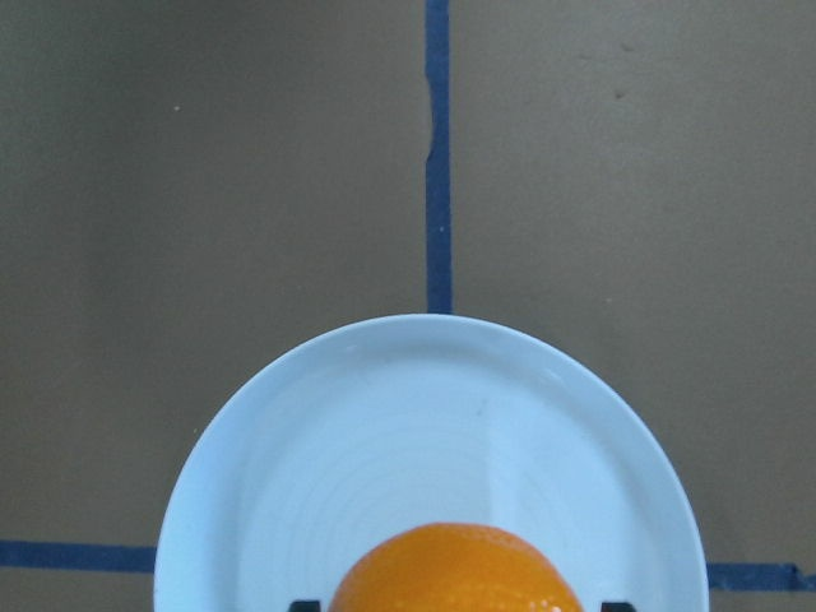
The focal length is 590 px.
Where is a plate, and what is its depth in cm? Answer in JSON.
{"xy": [395, 423], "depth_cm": 22.2}
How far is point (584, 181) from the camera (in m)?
0.235
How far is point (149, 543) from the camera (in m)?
0.224
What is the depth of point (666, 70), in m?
0.240
